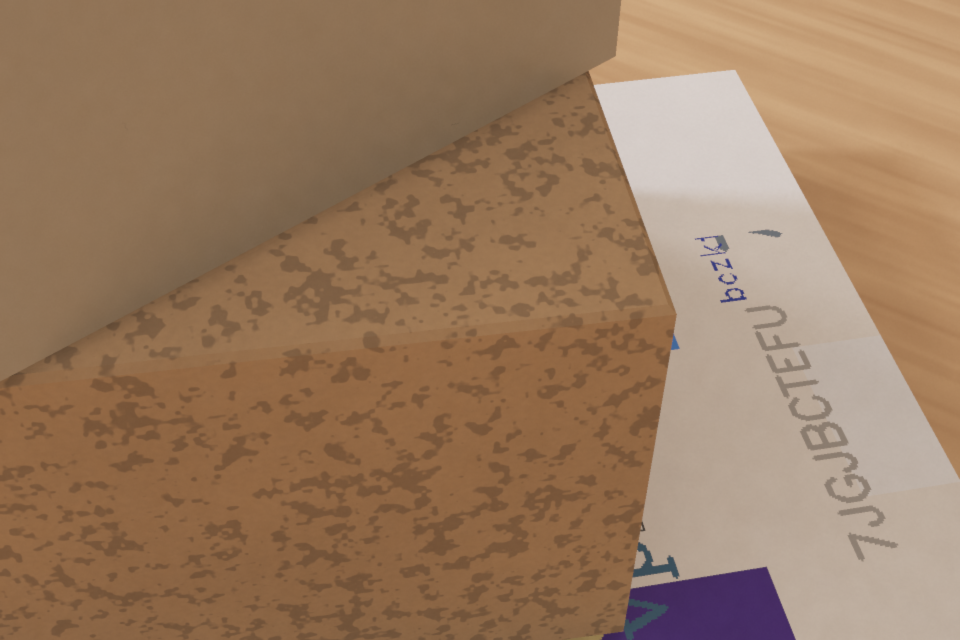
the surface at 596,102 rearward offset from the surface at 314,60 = 29mm
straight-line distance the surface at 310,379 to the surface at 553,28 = 51mm
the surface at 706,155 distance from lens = 250mm
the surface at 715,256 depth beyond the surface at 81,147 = 116mm
